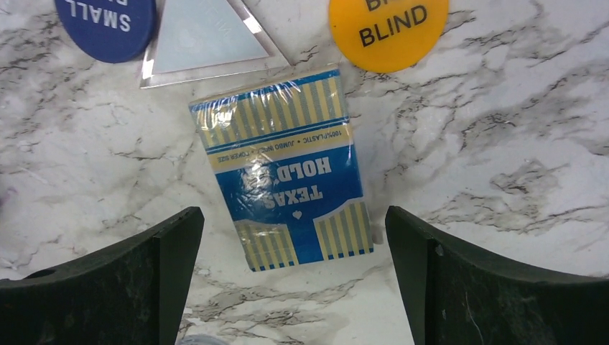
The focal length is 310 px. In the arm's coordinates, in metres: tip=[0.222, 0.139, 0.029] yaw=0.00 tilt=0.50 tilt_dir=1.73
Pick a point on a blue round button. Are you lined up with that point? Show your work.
Blue round button: pixel (108, 25)
Where the gripper would land: (295, 213)
Offset right in the image ≈ -0.079 m
Offset up in the image ≈ 0.084 m
Image right, in the arm's axes = (cos(yaw), sin(yaw)) = (cos(0.00), sin(0.00)) = (1.000, 0.000)
Image up, in the arm's axes = (-sin(yaw), cos(yaw)) = (0.000, 1.000)
Move = offset right × image right + offset up × image up = -0.079 × (1.000, 0.000) + 0.084 × (0.000, 1.000) = (-0.079, 0.084) m
Goal = tip + move = (0.222, 0.139) + (-0.079, 0.084) = (0.143, 0.223) m
Length of the move = √((-0.079)² + 0.084²) = 0.115 m
Lined up (within 0.02 m)? 0.115 ≥ 0.02, so no
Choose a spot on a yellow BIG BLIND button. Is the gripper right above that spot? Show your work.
Yellow BIG BLIND button: pixel (386, 30)
Where the gripper would land: (295, 213)
Offset right in the image ≈ 0.039 m
Offset up in the image ≈ 0.080 m
Image right, in the arm's axes = (cos(yaw), sin(yaw)) = (cos(0.00), sin(0.00)) = (1.000, 0.000)
Image up, in the arm's axes = (-sin(yaw), cos(yaw)) = (0.000, 1.000)
Move = offset right × image right + offset up × image up = 0.039 × (1.000, 0.000) + 0.080 × (0.000, 1.000) = (0.039, 0.080) m
Goal = tip + move = (0.222, 0.139) + (0.039, 0.080) = (0.261, 0.219) m
Length of the move = √(0.039² + 0.080²) = 0.089 m
Lined up (within 0.02 m)? 0.089 ≥ 0.02, so no
